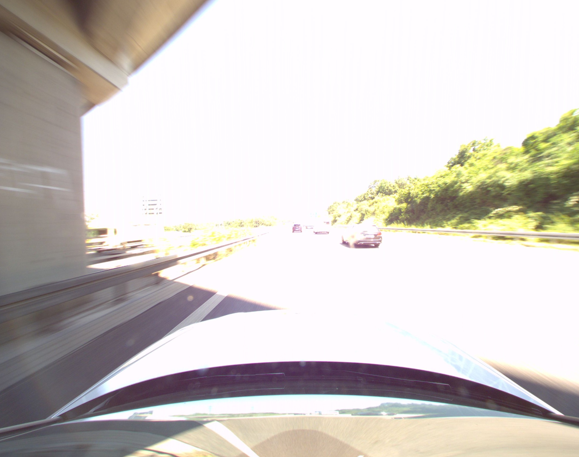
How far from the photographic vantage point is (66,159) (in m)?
4.44

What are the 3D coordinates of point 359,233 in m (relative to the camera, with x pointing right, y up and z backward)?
(4.06, -0.27, -13.07)

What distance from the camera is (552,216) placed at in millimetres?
14634

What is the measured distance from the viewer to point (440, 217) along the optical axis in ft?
91.1

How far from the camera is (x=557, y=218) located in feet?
45.5

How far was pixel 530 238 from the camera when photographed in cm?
1418

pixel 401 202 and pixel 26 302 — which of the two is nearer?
pixel 26 302

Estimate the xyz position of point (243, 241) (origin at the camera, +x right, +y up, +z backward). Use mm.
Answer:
(-2833, -805, -14338)

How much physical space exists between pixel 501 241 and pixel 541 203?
22.2 feet

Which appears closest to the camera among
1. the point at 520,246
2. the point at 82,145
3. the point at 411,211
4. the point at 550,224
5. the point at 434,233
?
the point at 82,145

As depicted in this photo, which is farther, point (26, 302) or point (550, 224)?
point (550, 224)

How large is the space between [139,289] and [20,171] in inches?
124

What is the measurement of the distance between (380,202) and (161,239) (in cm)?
5818

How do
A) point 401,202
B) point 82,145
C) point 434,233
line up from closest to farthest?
point 82,145 < point 434,233 < point 401,202

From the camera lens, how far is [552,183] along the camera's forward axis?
15527 millimetres

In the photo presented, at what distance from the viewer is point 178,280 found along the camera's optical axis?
663 cm

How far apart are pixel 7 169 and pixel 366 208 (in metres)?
62.2

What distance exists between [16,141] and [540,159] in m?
29.9

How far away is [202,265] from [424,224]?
29.9 m

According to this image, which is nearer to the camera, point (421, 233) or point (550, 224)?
point (550, 224)

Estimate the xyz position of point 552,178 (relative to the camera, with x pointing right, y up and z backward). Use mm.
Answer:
(18343, 3434, -15291)

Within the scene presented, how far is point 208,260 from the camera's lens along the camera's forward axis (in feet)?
32.3

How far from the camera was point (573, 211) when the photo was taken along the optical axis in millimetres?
13511
